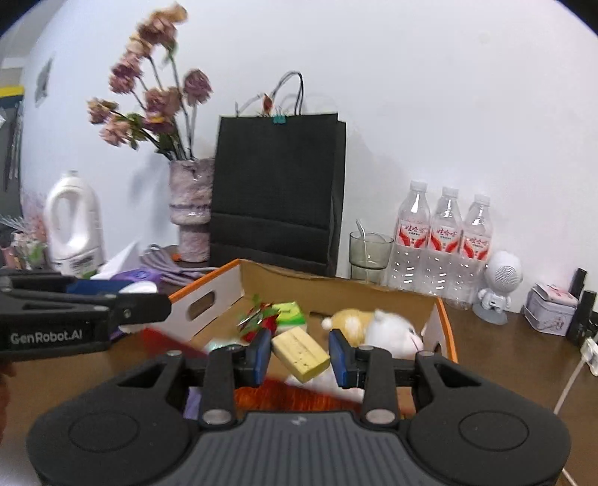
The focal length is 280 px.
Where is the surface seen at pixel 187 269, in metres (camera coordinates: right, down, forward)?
(-0.239, 0.000, 0.555)

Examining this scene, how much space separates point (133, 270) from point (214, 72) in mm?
533

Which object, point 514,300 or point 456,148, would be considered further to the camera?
point 514,300

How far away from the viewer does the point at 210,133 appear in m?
0.62

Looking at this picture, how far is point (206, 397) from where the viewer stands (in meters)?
0.06

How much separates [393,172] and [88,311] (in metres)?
0.54

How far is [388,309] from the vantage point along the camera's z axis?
0.40 meters

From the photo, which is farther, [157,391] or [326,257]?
[326,257]

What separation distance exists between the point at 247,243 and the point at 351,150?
280 mm

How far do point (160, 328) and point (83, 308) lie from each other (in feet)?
0.76

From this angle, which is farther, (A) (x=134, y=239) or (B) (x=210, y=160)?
(A) (x=134, y=239)

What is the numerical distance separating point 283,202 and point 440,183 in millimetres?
306

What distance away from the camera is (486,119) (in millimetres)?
390

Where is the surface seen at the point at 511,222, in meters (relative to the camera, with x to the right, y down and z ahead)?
(0.425, -0.095, 0.436)

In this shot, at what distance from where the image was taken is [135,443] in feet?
0.13

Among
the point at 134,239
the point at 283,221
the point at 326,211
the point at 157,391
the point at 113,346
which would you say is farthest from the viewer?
the point at 134,239

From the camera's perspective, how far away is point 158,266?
0.55 m

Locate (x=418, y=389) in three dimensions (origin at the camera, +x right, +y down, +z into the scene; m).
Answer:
(0.038, 0.039, 0.079)

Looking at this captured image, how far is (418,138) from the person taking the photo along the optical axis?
0.46m

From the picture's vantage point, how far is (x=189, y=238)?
1.982ft

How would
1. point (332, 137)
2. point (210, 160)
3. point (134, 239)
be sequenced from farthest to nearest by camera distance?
point (134, 239) → point (210, 160) → point (332, 137)

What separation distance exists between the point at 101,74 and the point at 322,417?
1.30 meters

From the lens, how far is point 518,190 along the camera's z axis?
409mm
